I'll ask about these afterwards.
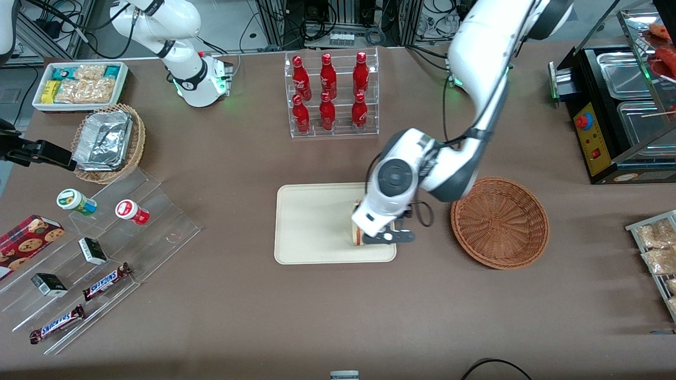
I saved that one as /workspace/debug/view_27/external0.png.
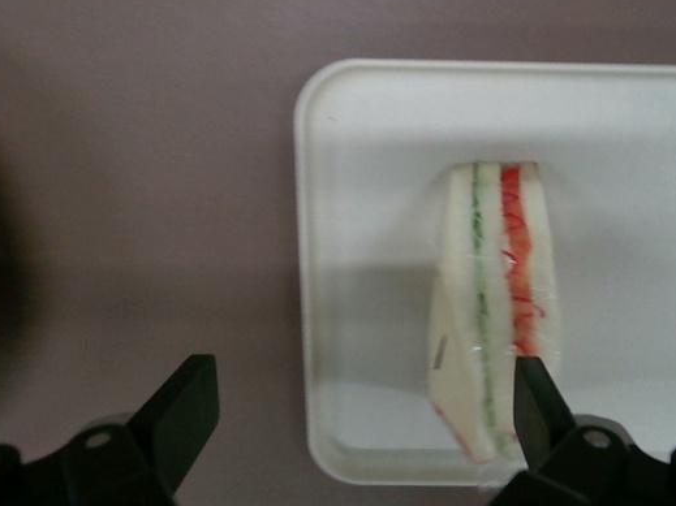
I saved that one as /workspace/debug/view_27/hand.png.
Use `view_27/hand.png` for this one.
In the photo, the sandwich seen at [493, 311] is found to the right of the gripper.
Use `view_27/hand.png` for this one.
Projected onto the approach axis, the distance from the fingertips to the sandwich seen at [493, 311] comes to eight centimetres.
